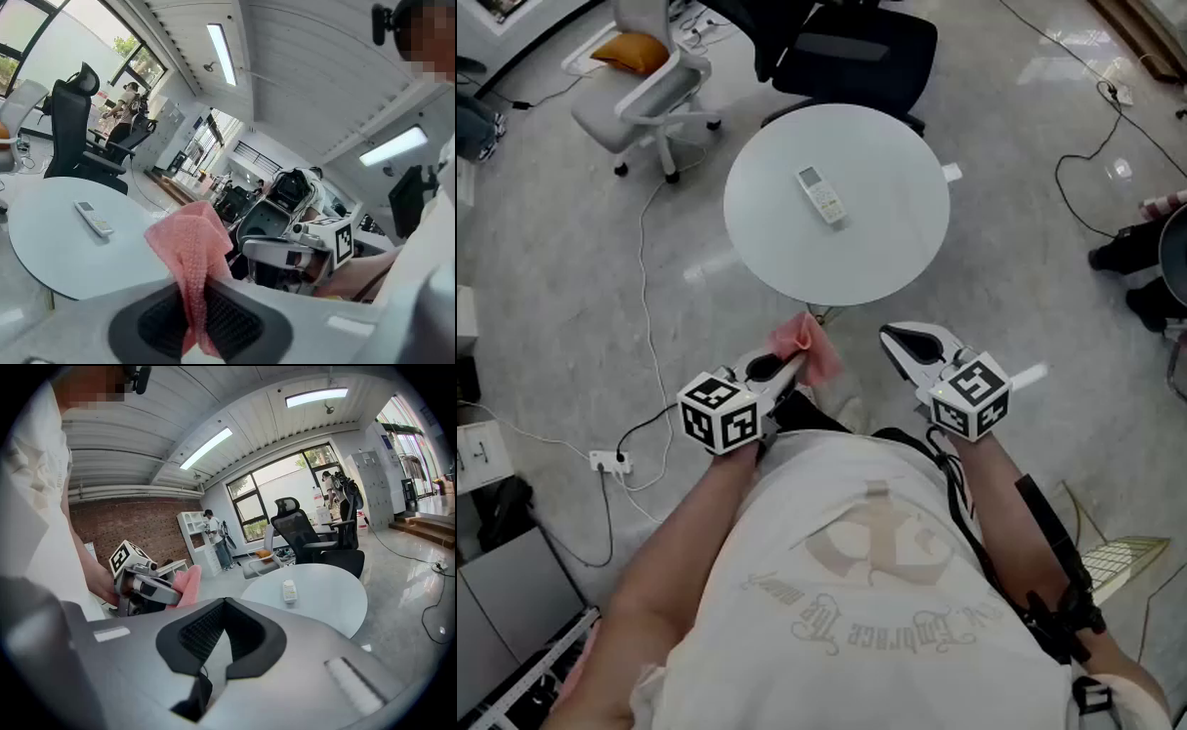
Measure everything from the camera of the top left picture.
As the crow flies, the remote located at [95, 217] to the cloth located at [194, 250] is 0.39 meters.
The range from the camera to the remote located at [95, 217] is 0.29 meters.
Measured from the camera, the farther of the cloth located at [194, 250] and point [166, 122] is point [166, 122].
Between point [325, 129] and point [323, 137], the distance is 0.29 meters.
